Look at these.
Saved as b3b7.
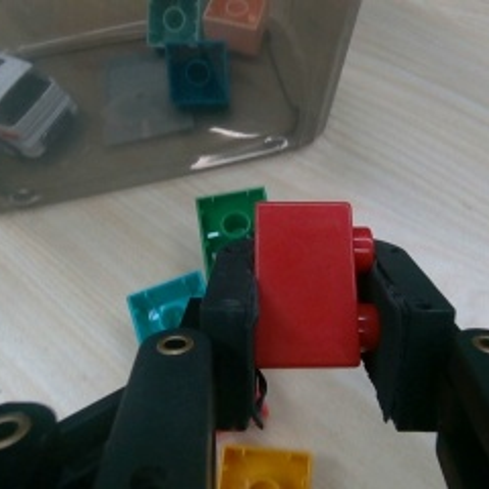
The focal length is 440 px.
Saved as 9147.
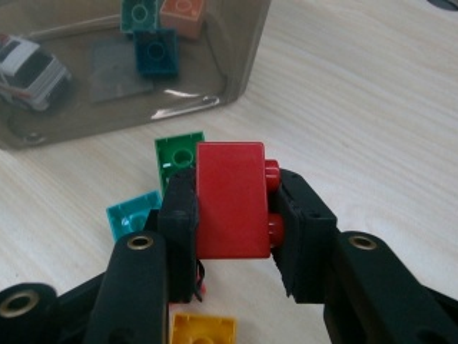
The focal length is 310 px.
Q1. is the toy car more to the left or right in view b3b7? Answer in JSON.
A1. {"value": "left"}

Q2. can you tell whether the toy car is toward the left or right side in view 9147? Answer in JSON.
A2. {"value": "left"}

